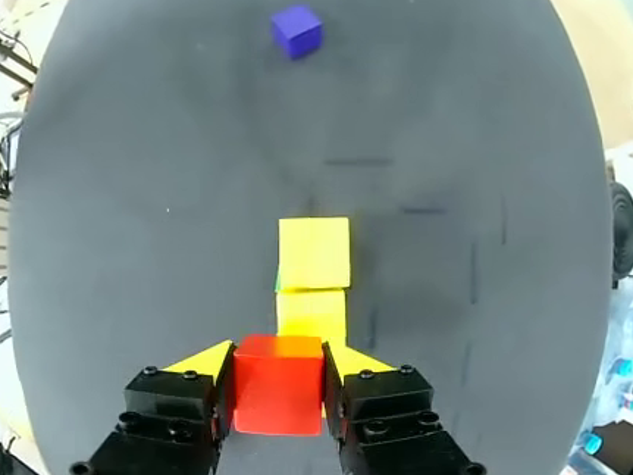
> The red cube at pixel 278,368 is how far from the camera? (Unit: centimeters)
9.1 centimeters
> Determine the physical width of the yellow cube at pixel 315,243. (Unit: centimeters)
2.9 centimeters
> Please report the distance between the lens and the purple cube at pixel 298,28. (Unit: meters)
0.201 meters
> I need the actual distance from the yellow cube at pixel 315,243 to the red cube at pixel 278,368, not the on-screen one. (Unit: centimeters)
5.6 centimeters
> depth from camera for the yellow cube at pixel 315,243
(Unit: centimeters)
13.0 centimeters
